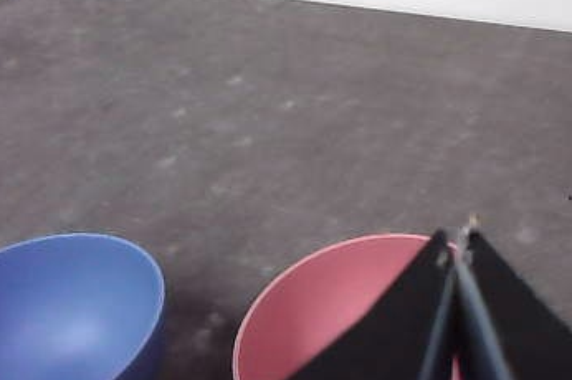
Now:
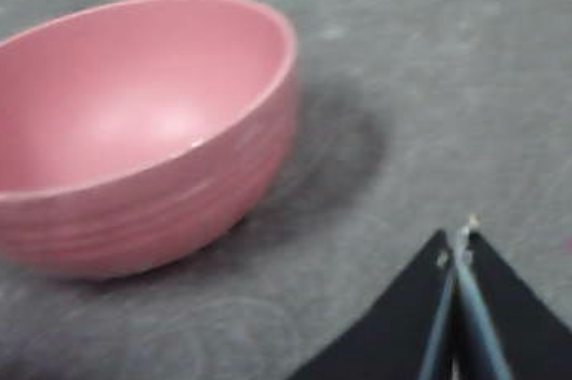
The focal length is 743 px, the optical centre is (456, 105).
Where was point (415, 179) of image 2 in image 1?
out of view
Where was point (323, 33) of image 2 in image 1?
[517, 234]
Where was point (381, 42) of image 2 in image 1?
[568, 258]
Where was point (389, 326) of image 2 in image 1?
on the gripper
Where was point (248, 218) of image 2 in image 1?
out of view
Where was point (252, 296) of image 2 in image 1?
out of view
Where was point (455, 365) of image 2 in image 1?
on the gripper
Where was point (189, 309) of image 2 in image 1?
out of view
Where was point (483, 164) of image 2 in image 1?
out of view
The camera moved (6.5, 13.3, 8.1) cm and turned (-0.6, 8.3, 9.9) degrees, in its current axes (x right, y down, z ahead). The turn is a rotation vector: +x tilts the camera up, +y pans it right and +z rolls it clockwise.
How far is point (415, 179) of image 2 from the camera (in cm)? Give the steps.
Same point in image 1: out of view, so can't triangulate
Estimated depth ≈ 33.9 cm
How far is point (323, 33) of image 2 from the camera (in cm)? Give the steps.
Same point in image 1: (517, 234)
Lens distortion: small
With the camera's turn undone = (517, 234) rotated by (0.6, -8.3, -9.9) degrees = (430, 223)
Shift in y = 223 − 33 = 190 px
Pixels from centre = 223 − 105 = 118 px
Depth = (focal length × move down − pixels from centre × move ahead) ÷ shift = (743 × 13.3 − 118 × 8.1) ÷ 190 = (9881.9 − 955.8) ÷ 190 = 8926.1 ÷ 190 = 47.0 cm
